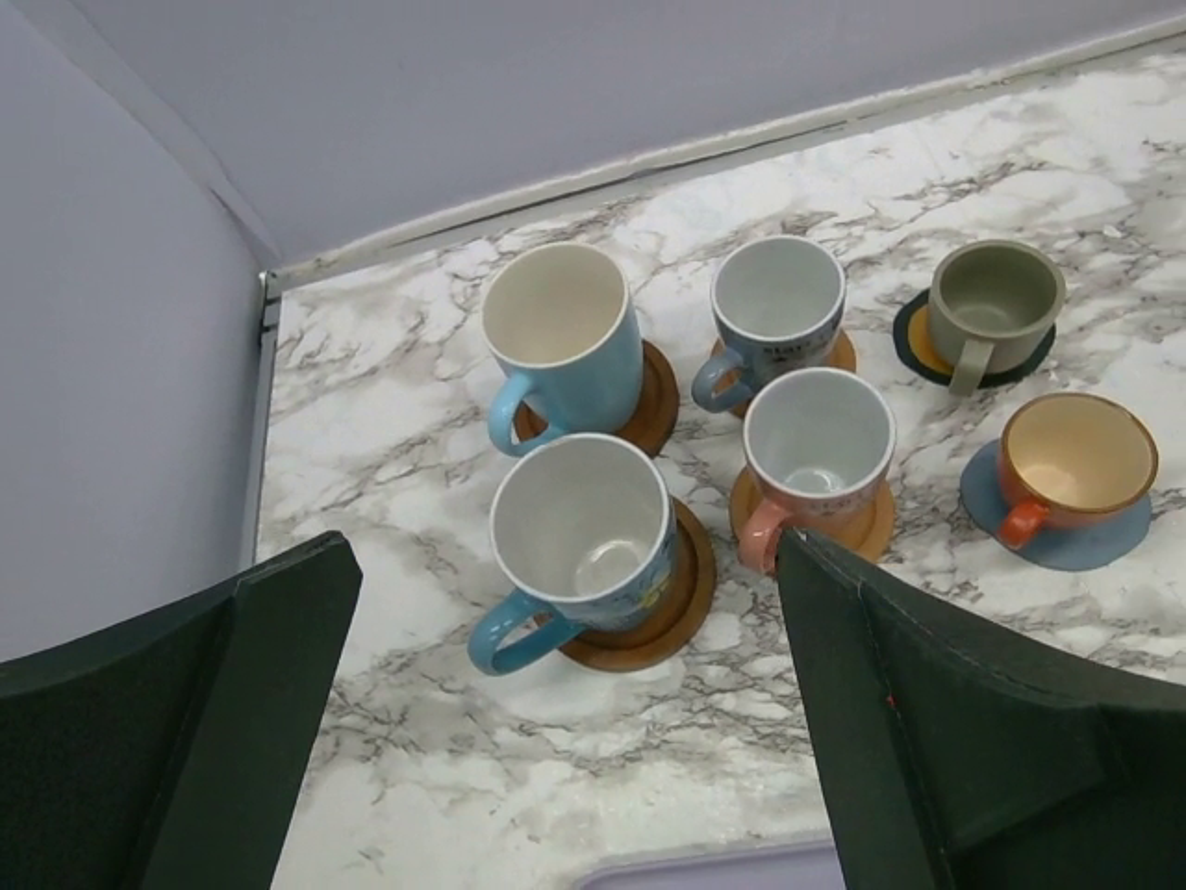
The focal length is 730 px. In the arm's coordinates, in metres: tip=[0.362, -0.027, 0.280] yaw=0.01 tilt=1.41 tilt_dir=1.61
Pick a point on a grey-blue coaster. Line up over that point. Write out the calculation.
Grey-blue coaster: pixel (1088, 547)
Going straight down, the gripper lands at: (695, 744)
Error right in the image ≈ 0.211 m
Error up in the image ≈ 0.084 m
Image right, in the arm's axes = (cos(yaw), sin(yaw)) = (cos(0.01), sin(0.01)) = (1.000, 0.010)
Image up, in the arm's axes = (-sin(yaw), cos(yaw)) = (-0.010, 1.000)
Move = error right × image right + error up × image up = 0.211 × (1.000, 0.010) + 0.084 × (-0.010, 1.000) = (0.210, 0.086) m
New position = tip + move = (0.362, -0.027) + (0.210, 0.086) = (0.572, 0.059) m
Distance to move = √(0.210² + 0.086²) = 0.227 m
Lined up before the move (within 0.02 m)? 0.227 ≥ 0.02, so no
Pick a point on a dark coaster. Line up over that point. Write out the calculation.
Dark coaster: pixel (912, 342)
Going straight down, the gripper lands at: (695, 744)
Error right in the image ≈ 0.154 m
Error up in the image ≈ 0.226 m
Image right, in the arm's axes = (cos(yaw), sin(yaw)) = (cos(0.01), sin(0.01)) = (1.000, 0.010)
Image up, in the arm's axes = (-sin(yaw), cos(yaw)) = (-0.010, 1.000)
Move = error right × image right + error up × image up = 0.154 × (1.000, 0.010) + 0.226 × (-0.010, 1.000) = (0.152, 0.228) m
New position = tip + move = (0.362, -0.027) + (0.152, 0.228) = (0.514, 0.201) m
Distance to move = √(0.152² + 0.228²) = 0.274 m
Lined up before the move (within 0.02 m)? 0.274 ≥ 0.02, so no
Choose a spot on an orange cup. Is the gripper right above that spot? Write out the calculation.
Orange cup: pixel (1077, 458)
Going straight down, the gripper lands at: (695, 744)
Error right in the image ≈ 0.201 m
Error up in the image ≈ 0.114 m
Image right, in the arm's axes = (cos(yaw), sin(yaw)) = (cos(0.01), sin(0.01)) = (1.000, 0.010)
Image up, in the arm's axes = (-sin(yaw), cos(yaw)) = (-0.010, 1.000)
Move = error right × image right + error up × image up = 0.201 × (1.000, 0.010) + 0.114 × (-0.010, 1.000) = (0.200, 0.116) m
New position = tip + move = (0.362, -0.027) + (0.200, 0.116) = (0.562, 0.089) m
Distance to move = √(0.200² + 0.116²) = 0.231 m
Lined up (within 0.02 m)? 0.231 ≥ 0.02, so no
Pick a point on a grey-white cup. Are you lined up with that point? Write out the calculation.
Grey-white cup: pixel (997, 292)
Going straight down, the gripper lands at: (695, 744)
Error right in the image ≈ 0.201 m
Error up in the image ≈ 0.236 m
Image right, in the arm's axes = (cos(yaw), sin(yaw)) = (cos(0.01), sin(0.01)) = (1.000, 0.010)
Image up, in the arm's axes = (-sin(yaw), cos(yaw)) = (-0.010, 1.000)
Move = error right × image right + error up × image up = 0.201 × (1.000, 0.010) + 0.236 × (-0.010, 1.000) = (0.199, 0.238) m
New position = tip + move = (0.362, -0.027) + (0.199, 0.238) = (0.561, 0.211) m
Distance to move = √(0.199² + 0.238²) = 0.310 m
Lined up (within 0.02 m)? 0.310 ≥ 0.02, so no
